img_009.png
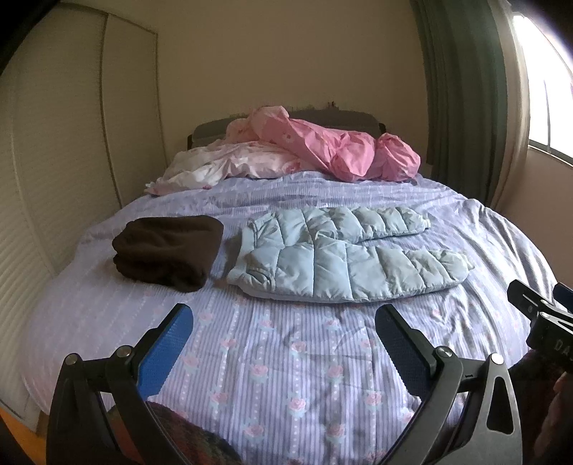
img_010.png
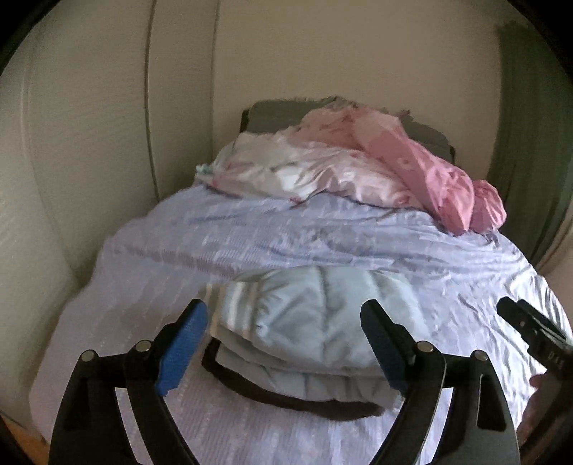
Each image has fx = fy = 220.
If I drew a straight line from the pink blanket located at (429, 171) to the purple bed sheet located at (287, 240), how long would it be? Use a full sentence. Measured point to point, the pink blanket located at (429, 171) and the purple bed sheet located at (287, 240) are 22.0 inches apart.
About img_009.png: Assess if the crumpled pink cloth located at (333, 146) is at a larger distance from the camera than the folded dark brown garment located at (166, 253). Yes
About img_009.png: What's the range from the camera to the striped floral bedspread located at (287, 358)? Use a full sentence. From where the picture was taken, the striped floral bedspread located at (287, 358) is about 11.2 inches away.
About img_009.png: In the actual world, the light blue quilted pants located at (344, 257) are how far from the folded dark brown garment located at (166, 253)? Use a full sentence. The actual distance between the light blue quilted pants located at (344, 257) and the folded dark brown garment located at (166, 253) is close to 13.5 inches.
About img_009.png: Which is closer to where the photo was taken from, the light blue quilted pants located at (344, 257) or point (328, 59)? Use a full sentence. Between the light blue quilted pants located at (344, 257) and point (328, 59), the one that comes first in depth is the light blue quilted pants located at (344, 257).
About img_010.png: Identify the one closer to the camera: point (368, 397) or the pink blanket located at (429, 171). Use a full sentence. Depth-wise, of point (368, 397) and the pink blanket located at (429, 171), the nearer is point (368, 397).
